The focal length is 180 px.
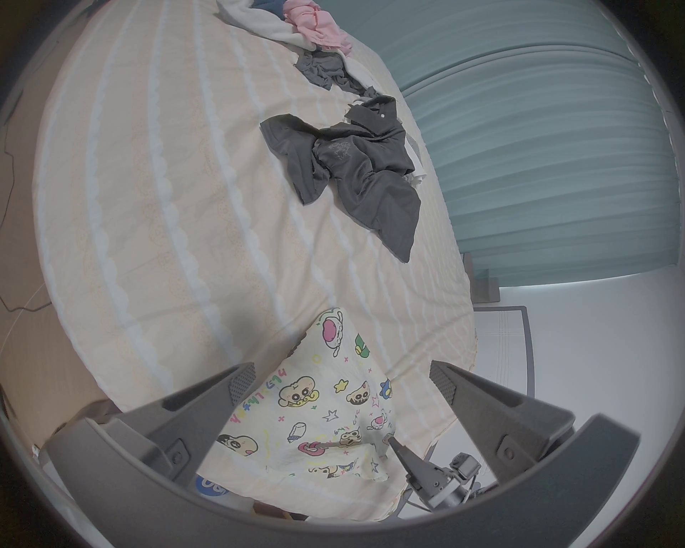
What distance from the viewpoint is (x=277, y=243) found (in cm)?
23.0

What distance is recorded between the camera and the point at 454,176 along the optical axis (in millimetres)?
1134

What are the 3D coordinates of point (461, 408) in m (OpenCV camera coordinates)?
(0.054, 0.061, 0.063)

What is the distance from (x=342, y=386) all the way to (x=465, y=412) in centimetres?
19.5

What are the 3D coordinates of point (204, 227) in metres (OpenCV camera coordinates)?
(-0.146, -0.050, 0.167)

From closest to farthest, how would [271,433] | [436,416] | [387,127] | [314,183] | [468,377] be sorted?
1. [468,377]
2. [271,433]
3. [314,183]
4. [387,127]
5. [436,416]

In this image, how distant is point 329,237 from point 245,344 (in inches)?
7.66

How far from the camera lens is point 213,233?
0.570 feet

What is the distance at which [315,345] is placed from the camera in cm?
21.4

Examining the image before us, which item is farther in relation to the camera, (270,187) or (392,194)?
(392,194)

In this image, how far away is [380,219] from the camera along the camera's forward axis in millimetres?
371

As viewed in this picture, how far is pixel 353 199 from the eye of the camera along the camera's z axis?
29.9 centimetres

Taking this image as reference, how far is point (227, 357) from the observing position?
0.169 meters

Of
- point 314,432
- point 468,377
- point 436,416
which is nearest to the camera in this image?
point 468,377

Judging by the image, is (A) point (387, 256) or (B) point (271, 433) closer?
(B) point (271, 433)

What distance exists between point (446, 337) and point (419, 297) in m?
0.258

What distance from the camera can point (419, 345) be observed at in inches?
19.68

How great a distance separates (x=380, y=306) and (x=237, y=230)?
11.70 inches

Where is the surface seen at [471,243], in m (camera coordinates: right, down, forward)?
(1.102, -0.263, 1.368)

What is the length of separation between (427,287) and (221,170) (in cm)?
62.5

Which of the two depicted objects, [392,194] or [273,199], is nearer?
[273,199]

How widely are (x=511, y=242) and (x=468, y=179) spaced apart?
0.612 metres

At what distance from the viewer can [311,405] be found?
194mm
